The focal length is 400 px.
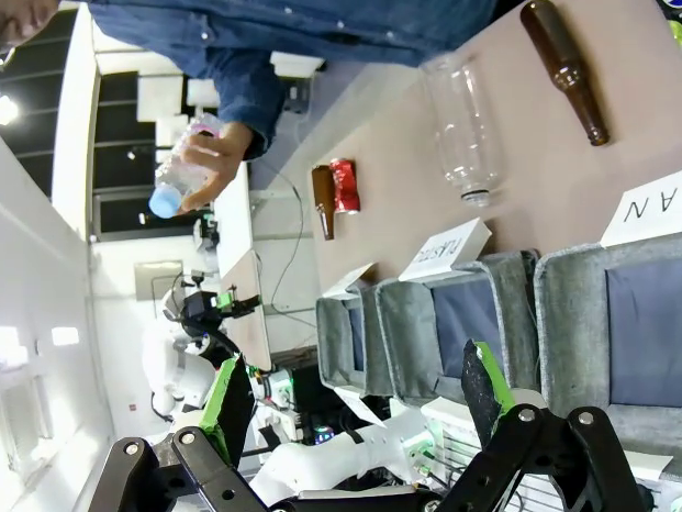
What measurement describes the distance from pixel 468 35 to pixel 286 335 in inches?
94.24

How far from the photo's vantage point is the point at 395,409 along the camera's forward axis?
1062 mm

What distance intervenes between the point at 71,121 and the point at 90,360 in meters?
3.214

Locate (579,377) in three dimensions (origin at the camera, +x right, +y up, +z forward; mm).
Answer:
(277, -139, 393)

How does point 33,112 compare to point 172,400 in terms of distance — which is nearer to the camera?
point 172,400

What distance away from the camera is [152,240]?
17.671ft

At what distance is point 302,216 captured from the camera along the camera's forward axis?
2.524m

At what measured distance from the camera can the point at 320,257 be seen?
116.1 cm

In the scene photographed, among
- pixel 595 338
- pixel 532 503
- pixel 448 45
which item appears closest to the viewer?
pixel 595 338

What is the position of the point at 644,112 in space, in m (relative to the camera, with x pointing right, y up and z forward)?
(0.325, 0.156, 0.323)

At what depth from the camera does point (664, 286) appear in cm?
32.0

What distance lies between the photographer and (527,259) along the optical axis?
0.488 m

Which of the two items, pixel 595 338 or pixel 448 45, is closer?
pixel 595 338

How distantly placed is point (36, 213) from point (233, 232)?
2730 millimetres

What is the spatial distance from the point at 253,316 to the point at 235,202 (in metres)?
0.631

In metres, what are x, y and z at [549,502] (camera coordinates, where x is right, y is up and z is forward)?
(0.411, -0.480, 0.604)

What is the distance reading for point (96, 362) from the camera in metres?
4.607

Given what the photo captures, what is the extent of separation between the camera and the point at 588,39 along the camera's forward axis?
364 millimetres

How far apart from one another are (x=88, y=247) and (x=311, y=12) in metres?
5.686

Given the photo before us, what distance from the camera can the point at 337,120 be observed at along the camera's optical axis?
2515mm

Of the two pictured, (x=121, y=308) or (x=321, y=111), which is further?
(x=121, y=308)

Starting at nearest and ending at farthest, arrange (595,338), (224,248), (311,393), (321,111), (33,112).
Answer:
(595,338), (311,393), (224,248), (321,111), (33,112)

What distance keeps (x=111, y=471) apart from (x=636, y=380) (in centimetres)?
48.3
